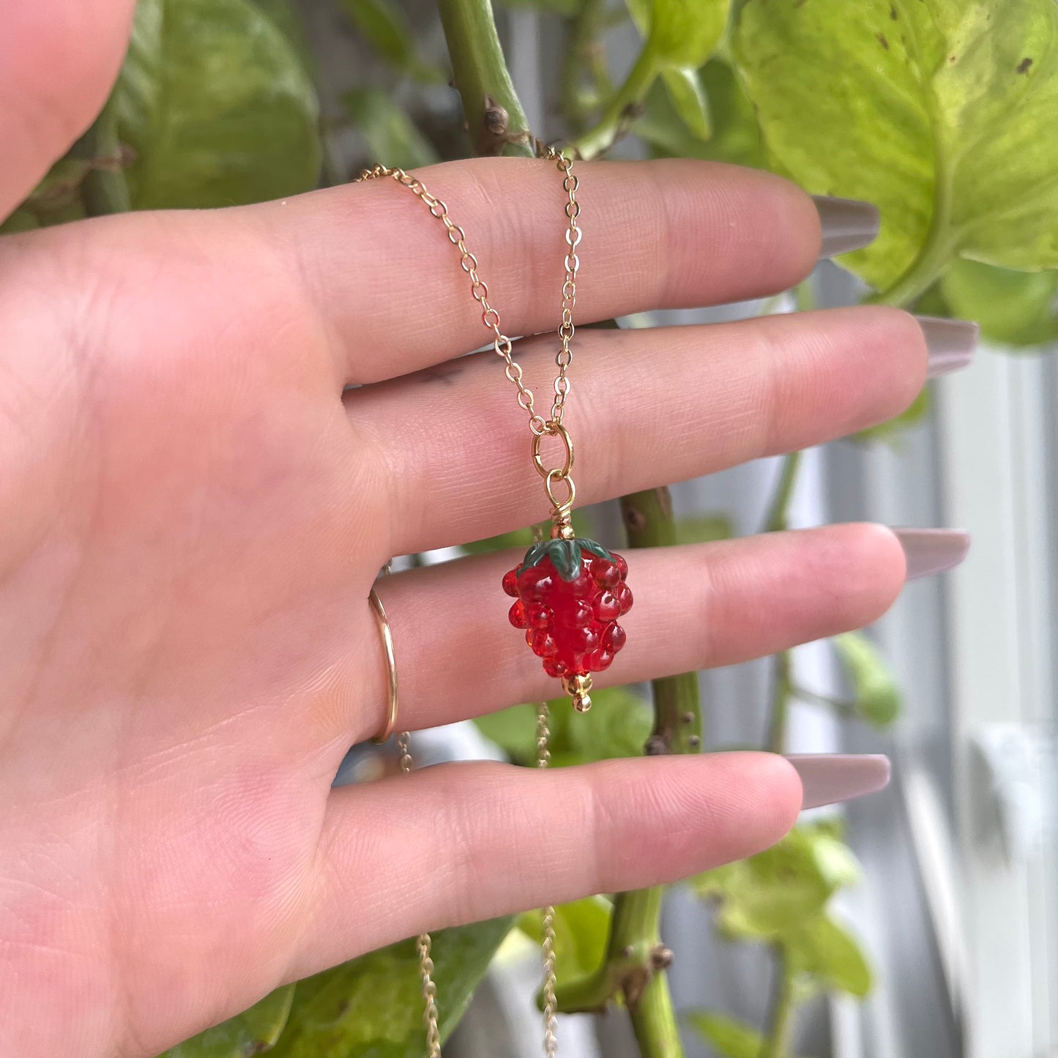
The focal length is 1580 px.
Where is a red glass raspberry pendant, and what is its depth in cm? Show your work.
Pixel: (572, 610)
Opposite edges: (561, 539), (584, 711)
Span in pixels = sqrt((584 - 561)^2 + (711 - 539)^2) = 174 px
Actual span ≈ 2.1 cm
Depth = focal length * actual span / span in pixels = 1580 * 2.1 / 174 = 19.1 cm
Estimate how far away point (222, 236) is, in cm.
17.7
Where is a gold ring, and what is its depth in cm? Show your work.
Pixel: (389, 665)
Opposite edges: (373, 589), (392, 734)
Span in pixels = sqrt((392 - 373)^2 + (734 - 589)^2) = 146 px
Actual span ≈ 1.8 cm
Depth = focal length * actual span / span in pixels = 1580 * 1.8 / 146 = 19.5 cm
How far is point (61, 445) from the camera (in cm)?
16.9
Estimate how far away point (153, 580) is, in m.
0.177
